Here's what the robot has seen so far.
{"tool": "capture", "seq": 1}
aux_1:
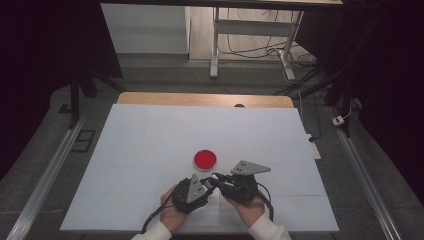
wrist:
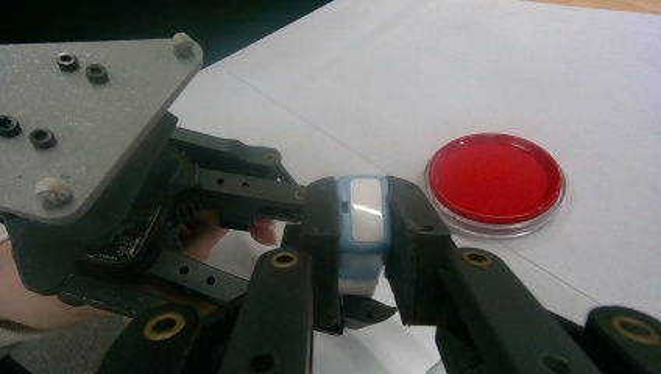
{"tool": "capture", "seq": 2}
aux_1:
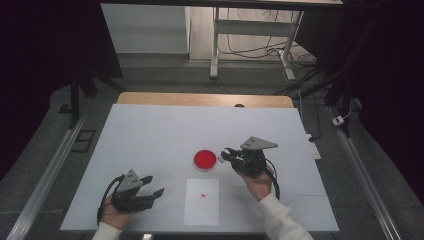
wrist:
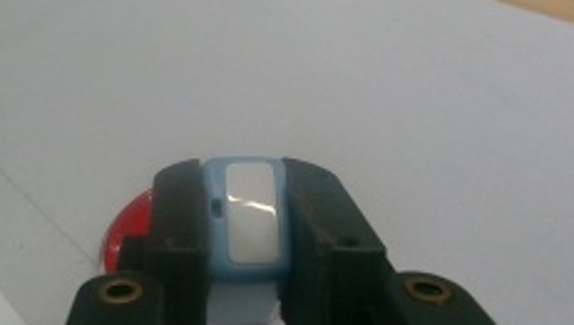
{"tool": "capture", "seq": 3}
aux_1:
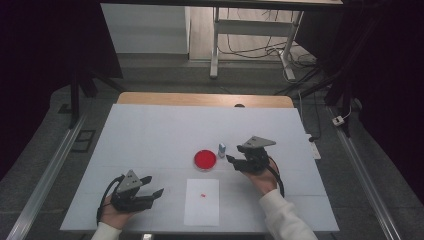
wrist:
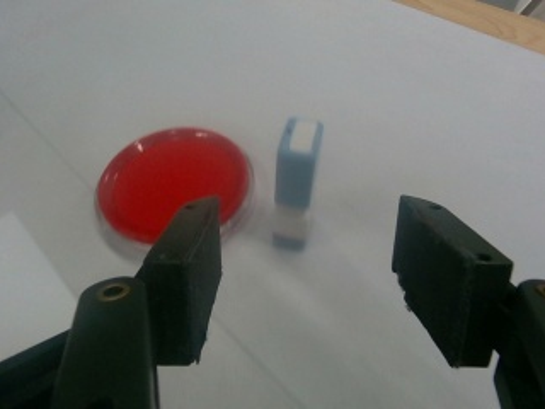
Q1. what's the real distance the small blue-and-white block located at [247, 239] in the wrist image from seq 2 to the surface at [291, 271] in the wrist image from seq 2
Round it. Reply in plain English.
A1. I'd say 1 cm.

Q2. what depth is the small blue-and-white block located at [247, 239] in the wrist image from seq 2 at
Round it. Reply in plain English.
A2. Roughly 9 cm from the viewpoint.

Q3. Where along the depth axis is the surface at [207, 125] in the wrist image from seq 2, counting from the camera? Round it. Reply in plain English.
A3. The camera is 29 cm from the surface at [207, 125] in the wrist image from seq 2.

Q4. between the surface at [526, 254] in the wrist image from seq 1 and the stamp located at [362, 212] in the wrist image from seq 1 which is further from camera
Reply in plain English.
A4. The surface at [526, 254] in the wrist image from seq 1 is farther.

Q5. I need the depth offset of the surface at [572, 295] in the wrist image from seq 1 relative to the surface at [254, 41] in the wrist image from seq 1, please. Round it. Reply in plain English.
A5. Approximately -38 cm.

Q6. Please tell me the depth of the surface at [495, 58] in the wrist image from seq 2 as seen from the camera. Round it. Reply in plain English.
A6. That's 33 cm.

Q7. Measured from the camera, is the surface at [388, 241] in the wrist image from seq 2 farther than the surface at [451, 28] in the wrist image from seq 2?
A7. no

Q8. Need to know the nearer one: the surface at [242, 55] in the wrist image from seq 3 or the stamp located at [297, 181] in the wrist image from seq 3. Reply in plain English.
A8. the stamp located at [297, 181] in the wrist image from seq 3

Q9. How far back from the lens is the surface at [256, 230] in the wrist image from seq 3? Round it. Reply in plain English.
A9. The depth is 18 cm.

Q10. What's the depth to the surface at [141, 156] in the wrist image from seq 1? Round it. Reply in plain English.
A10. I'd say 11 cm.

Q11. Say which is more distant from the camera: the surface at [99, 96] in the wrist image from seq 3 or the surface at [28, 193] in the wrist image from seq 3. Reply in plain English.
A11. The surface at [99, 96] in the wrist image from seq 3 is the more distant one.

